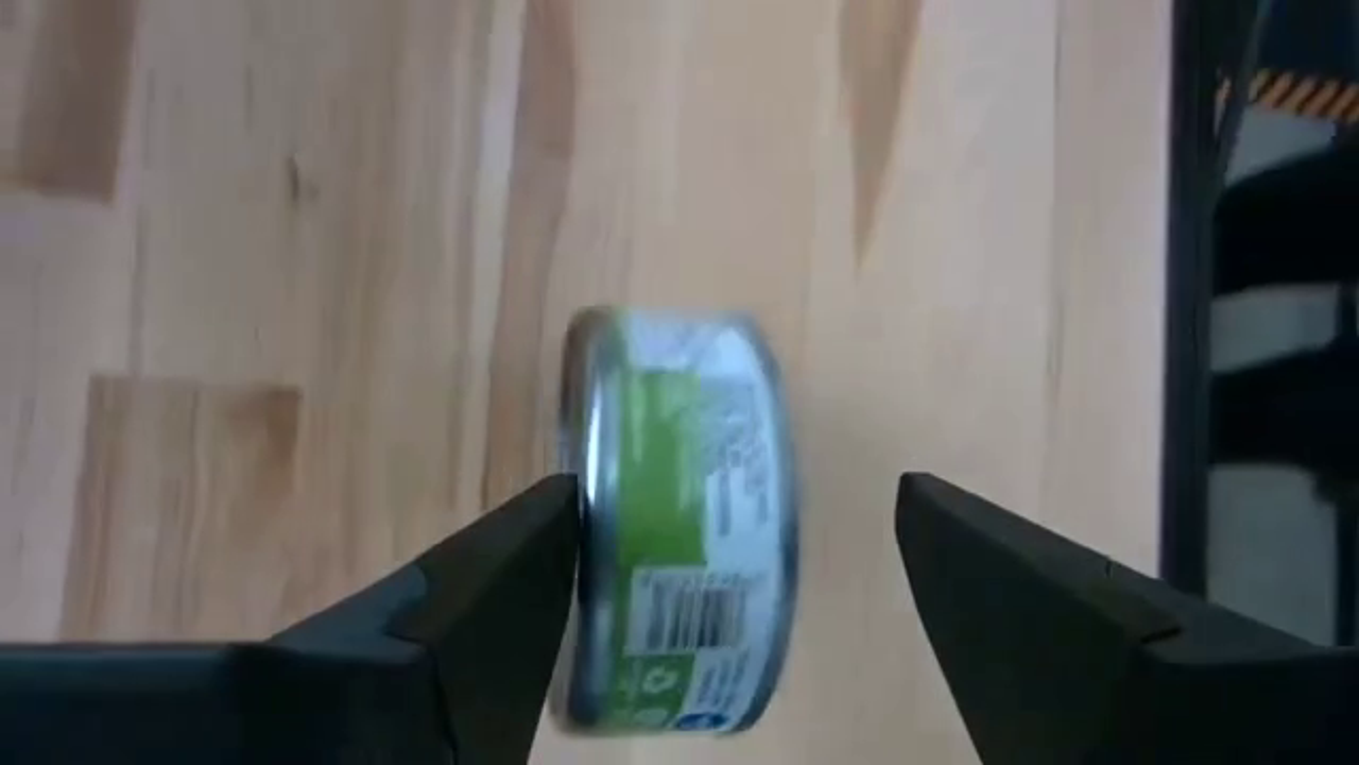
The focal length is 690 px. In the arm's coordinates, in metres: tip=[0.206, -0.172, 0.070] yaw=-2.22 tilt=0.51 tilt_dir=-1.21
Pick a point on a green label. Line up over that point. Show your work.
Green label: at (684, 540)
Spot straight below the gripper: (747, 509)
Gap right in the picture ≈ -0.013 m
Gap up in the picture ≈ -0.003 m
Picture right, in the arm's axes = (cos(yaw), sin(yaw)) = (cos(-2.22), sin(-2.22)) = (-0.605, -0.797)
Picture up, in the arm's axes = (-sin(yaw), cos(yaw)) = (0.797, -0.605)
Move = gap right × picture right + gap up × picture up = -0.013 × (-0.605, -0.797) + (-0.003) × (0.797, -0.605) = (0.005, 0.012) m
New position = tip + move = (0.206, -0.172) + (0.005, 0.012) = (0.211, -0.160) m
Length of the move = √(0.005² + 0.012²) = 0.013 m
Lined up before moving (within 0.02 m)? 0.013 < 0.02, so yes
